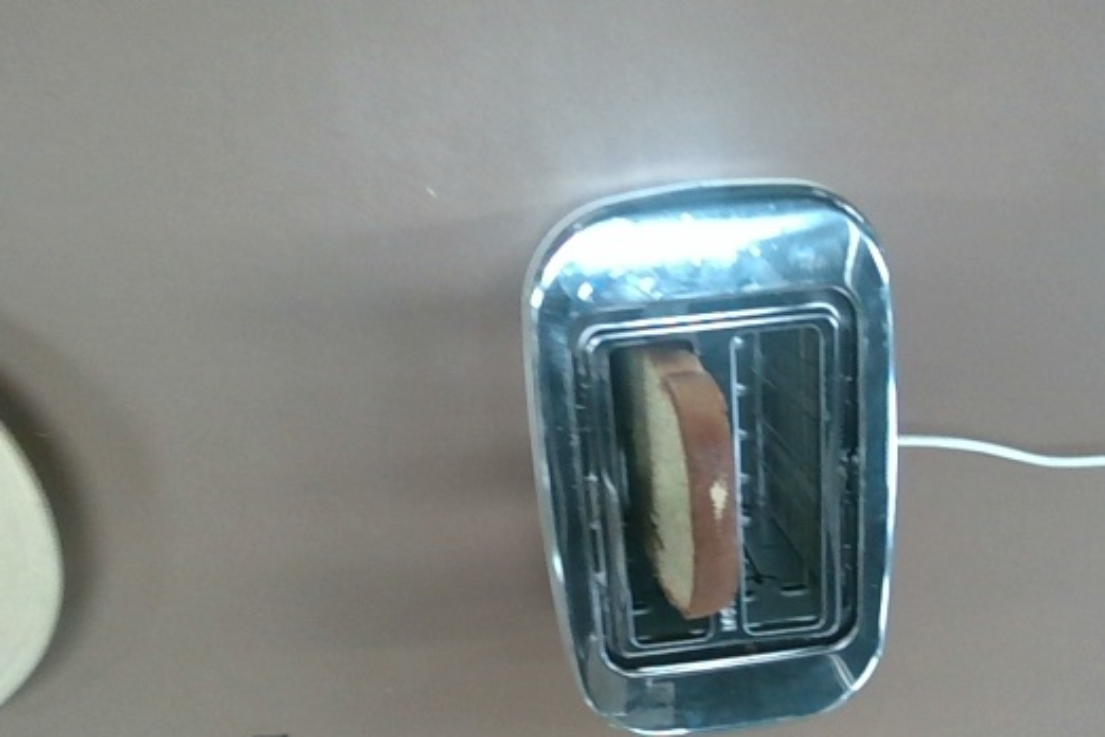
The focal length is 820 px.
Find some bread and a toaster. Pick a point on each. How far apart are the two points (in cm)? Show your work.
Bread: pixel (689, 507), depth ≈ 30.3 cm
Toaster: pixel (710, 229), depth ≈ 31.9 cm
Difference in the image plane ≈ 10.8 cm
Depth difference = 31.9 - 30.3 = 1.6 cm
Distance = sqrt(difference in the image plane^2 + depth difference^2) = sqrt(10.8^2 + 1.6^2) = 10.9 cm
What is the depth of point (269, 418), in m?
0.518
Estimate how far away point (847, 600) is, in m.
0.382
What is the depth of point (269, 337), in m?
0.502
